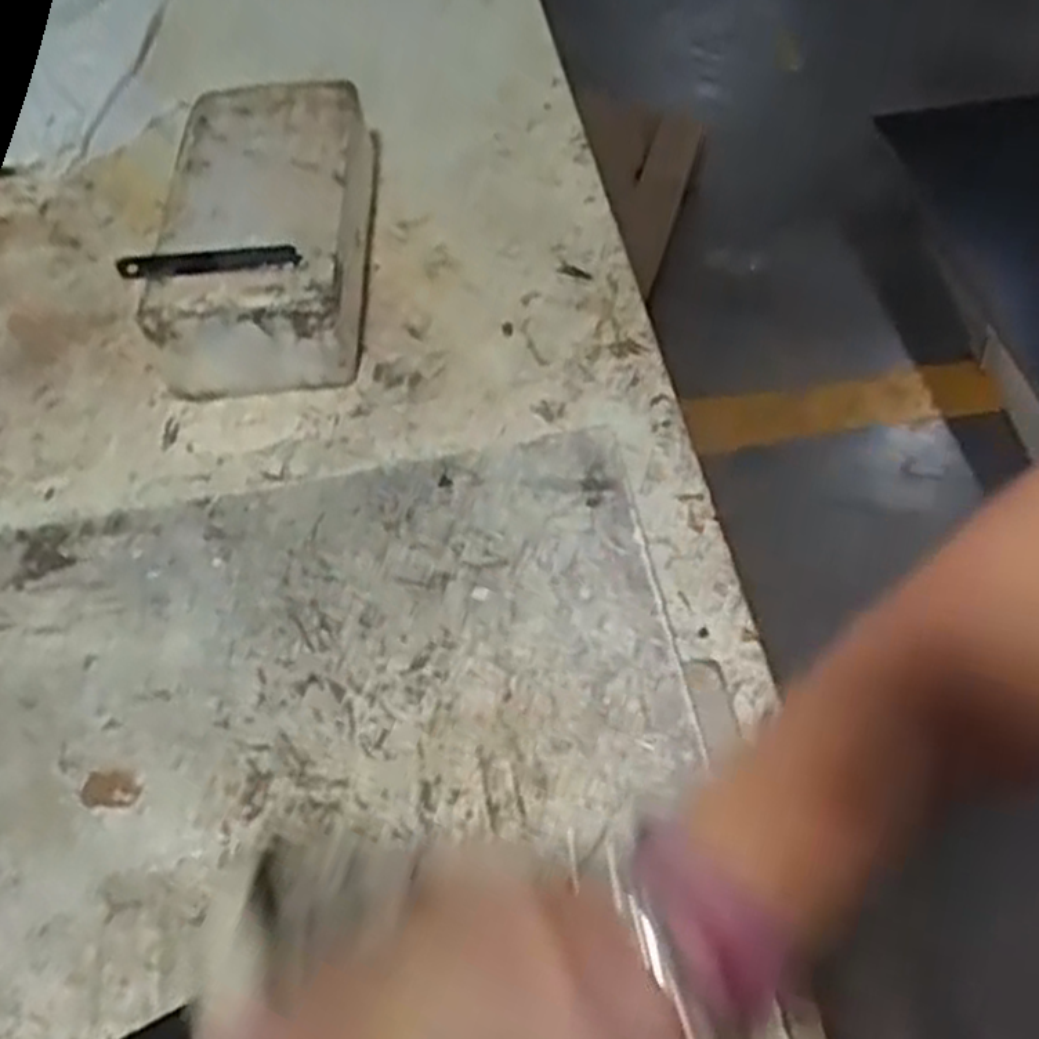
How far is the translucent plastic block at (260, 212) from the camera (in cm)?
63.3
